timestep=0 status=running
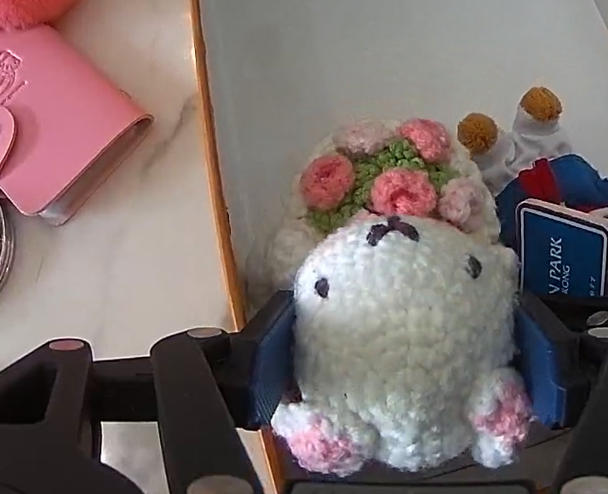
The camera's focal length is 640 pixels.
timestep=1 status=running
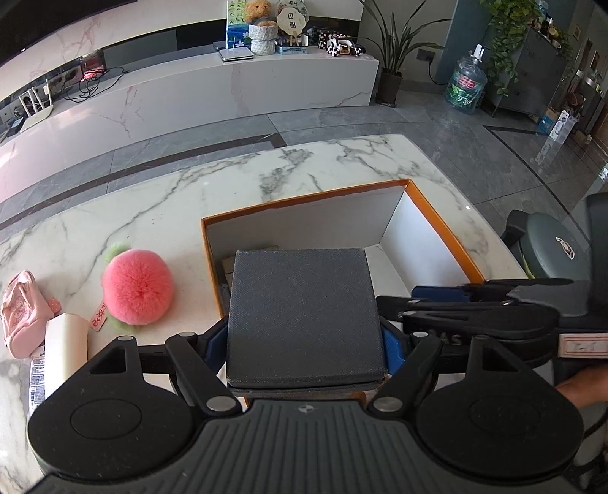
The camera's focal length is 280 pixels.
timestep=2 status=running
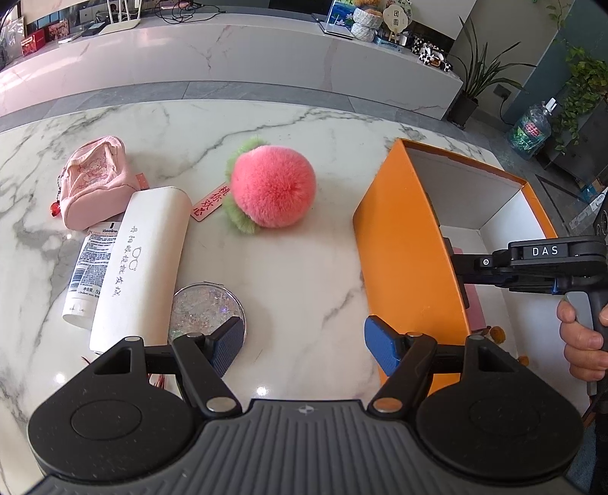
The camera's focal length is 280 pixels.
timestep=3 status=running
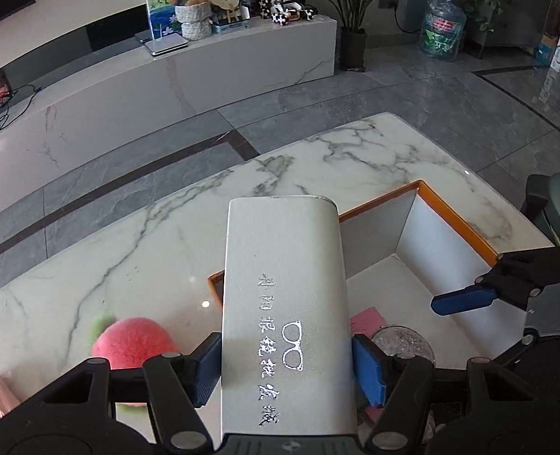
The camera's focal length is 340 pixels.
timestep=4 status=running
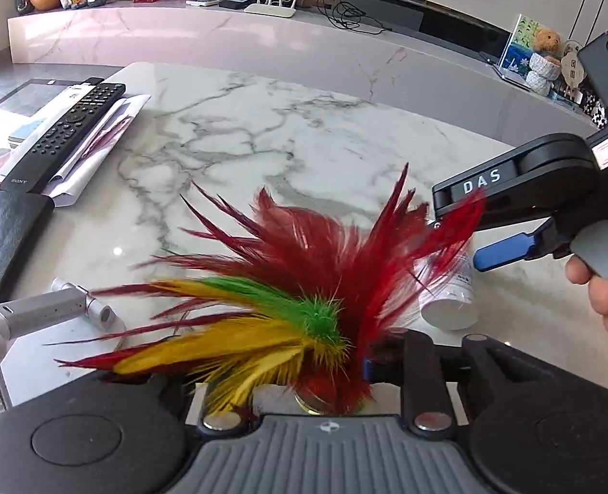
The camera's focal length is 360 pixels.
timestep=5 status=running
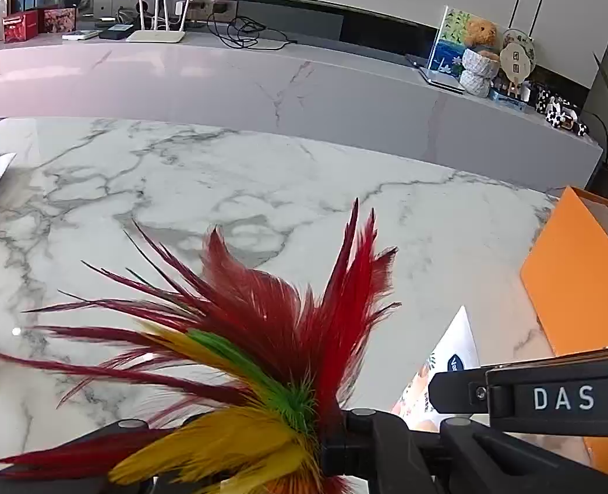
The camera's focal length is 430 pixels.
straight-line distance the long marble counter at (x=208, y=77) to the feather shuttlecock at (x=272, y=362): 1464 mm
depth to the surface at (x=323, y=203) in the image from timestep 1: 261 mm
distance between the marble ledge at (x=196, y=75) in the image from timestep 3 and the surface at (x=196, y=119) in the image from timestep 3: 188 mm
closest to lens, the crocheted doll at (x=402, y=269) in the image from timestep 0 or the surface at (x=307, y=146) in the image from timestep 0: the crocheted doll at (x=402, y=269) in the image from timestep 0
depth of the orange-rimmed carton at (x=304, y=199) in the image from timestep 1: 248 mm
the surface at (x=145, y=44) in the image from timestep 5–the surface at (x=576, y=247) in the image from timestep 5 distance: 1440 mm
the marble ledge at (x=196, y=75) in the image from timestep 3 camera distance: 1235 mm
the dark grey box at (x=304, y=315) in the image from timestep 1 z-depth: 117 mm
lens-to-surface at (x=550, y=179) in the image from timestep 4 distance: 117 mm
